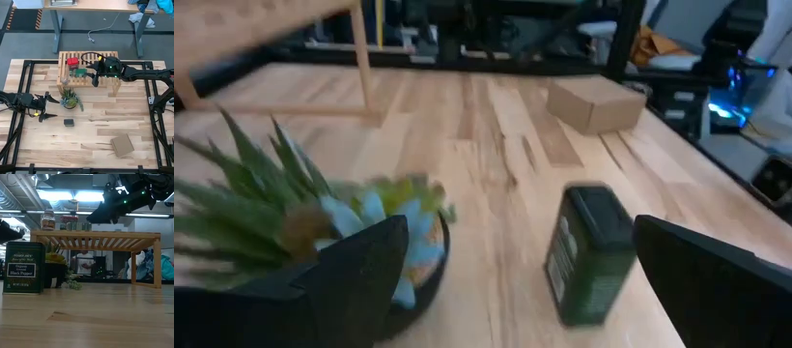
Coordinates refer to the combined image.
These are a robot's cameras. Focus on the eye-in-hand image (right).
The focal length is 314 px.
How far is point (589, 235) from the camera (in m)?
0.177
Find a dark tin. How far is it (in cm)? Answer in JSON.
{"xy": [589, 255], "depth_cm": 17.8}
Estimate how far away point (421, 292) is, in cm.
17.2
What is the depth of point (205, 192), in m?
0.140
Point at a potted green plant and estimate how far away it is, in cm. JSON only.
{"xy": [300, 213], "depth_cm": 13.6}
